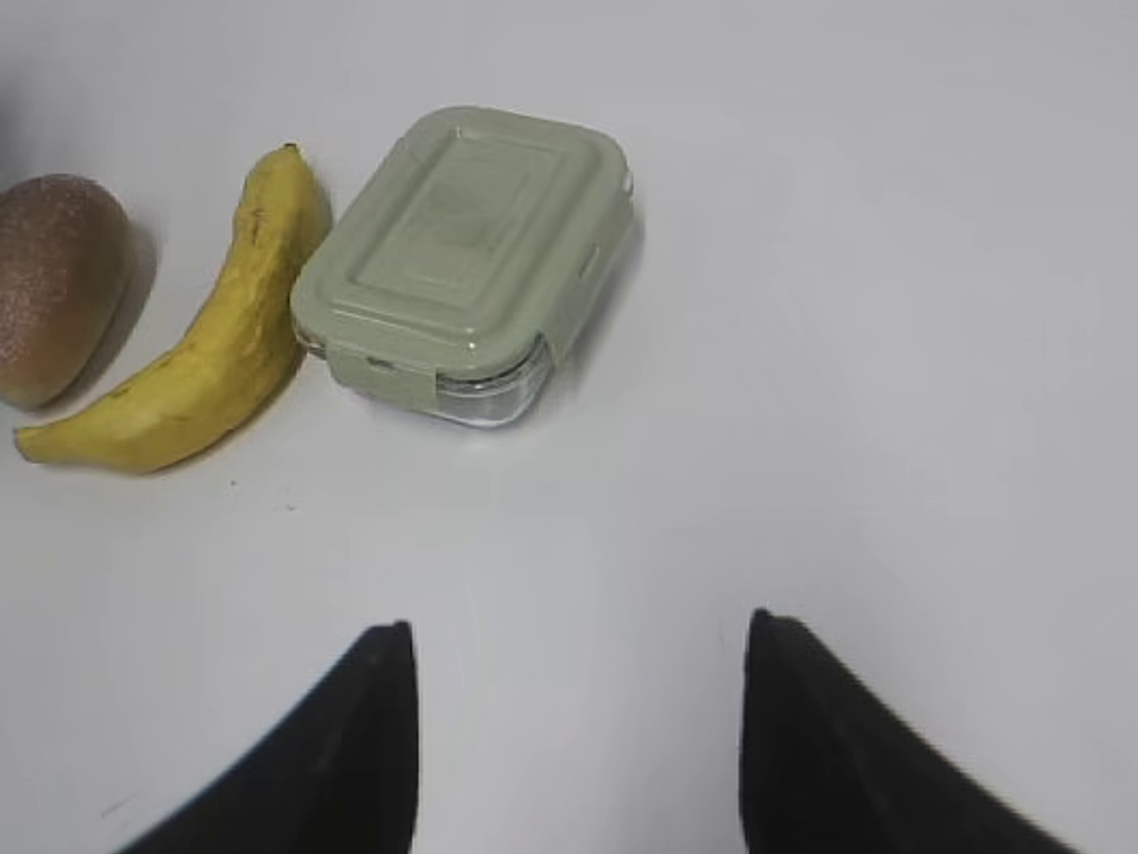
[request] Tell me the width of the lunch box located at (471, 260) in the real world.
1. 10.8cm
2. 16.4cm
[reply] 1
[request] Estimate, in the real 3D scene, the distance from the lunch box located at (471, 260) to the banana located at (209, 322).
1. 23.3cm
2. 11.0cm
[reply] 2
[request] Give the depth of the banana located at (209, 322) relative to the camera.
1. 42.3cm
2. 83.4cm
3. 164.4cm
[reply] 1
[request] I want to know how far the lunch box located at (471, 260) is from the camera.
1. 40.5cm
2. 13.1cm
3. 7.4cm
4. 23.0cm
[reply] 1
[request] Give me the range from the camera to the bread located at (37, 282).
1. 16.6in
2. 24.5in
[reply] 1
